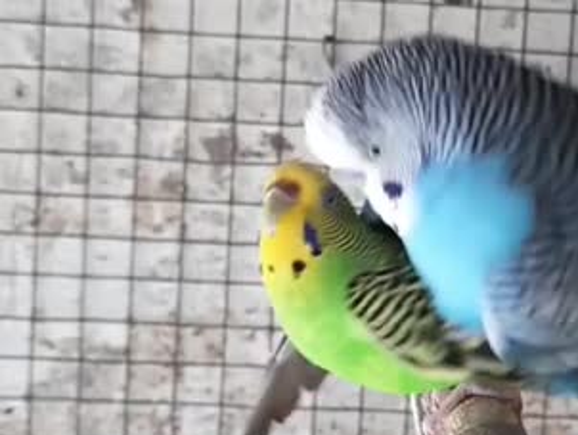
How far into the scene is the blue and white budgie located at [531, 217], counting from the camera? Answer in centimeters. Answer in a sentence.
The z-distance from the camera to the blue and white budgie located at [531, 217] is 48.3 centimeters.

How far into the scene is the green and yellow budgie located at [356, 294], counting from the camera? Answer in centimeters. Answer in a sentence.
The z-distance from the camera to the green and yellow budgie located at [356, 294] is 55.5 centimeters.

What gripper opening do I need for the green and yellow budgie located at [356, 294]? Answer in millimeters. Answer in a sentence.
Width-wise, the green and yellow budgie located at [356, 294] comes in at 41 millimeters.

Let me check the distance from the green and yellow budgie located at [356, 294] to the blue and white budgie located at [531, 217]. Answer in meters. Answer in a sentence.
The vector from the green and yellow budgie located at [356, 294] to the blue and white budgie located at [531, 217] has a length of 0.088 meters.

